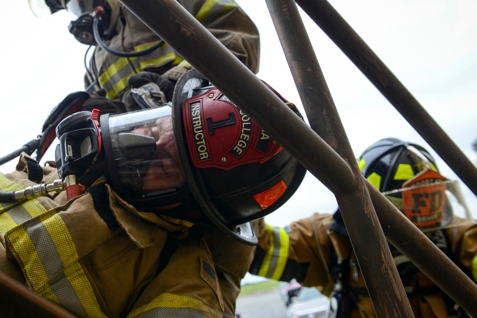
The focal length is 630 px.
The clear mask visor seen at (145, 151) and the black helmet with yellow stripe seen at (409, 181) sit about 101cm from each other.
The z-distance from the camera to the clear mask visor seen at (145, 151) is 101cm.
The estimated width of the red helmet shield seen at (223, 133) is 11cm.
